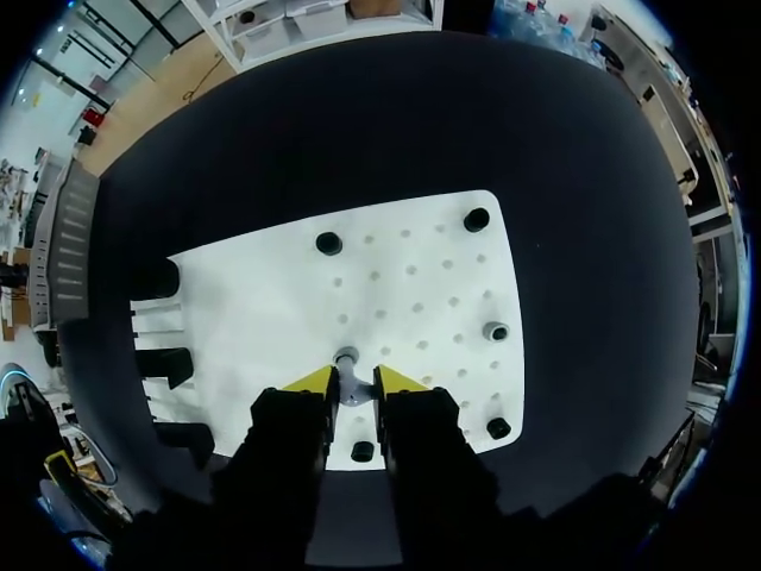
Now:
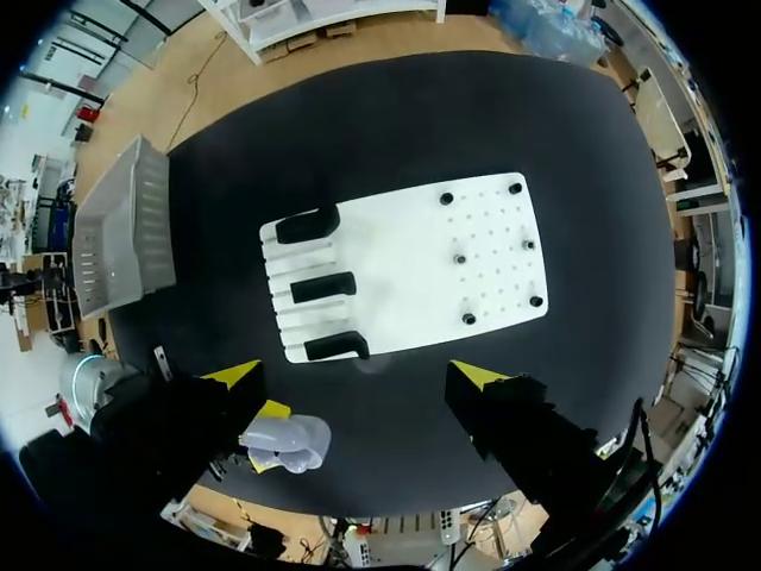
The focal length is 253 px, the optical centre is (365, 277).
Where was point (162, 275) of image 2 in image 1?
[74, 307]
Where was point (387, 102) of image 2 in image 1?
[284, 101]
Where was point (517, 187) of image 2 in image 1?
[481, 217]
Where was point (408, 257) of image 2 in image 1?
[264, 341]
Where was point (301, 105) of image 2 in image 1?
[197, 118]
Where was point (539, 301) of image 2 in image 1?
[505, 428]
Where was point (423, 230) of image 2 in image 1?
[289, 298]
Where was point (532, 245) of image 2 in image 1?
[503, 333]
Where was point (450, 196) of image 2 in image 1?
[335, 239]
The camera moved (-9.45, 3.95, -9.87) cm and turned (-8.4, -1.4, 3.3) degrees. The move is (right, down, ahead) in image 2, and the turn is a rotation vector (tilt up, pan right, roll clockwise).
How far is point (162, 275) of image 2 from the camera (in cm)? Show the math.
In image 1: (74, 307)
Lens distortion: too large to triangulate
Estimated depth ≈ 26.2 cm
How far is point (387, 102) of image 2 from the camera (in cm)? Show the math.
In image 1: (284, 101)
Lens distortion: too large to triangulate
Estimated depth ≈ 23.6 cm
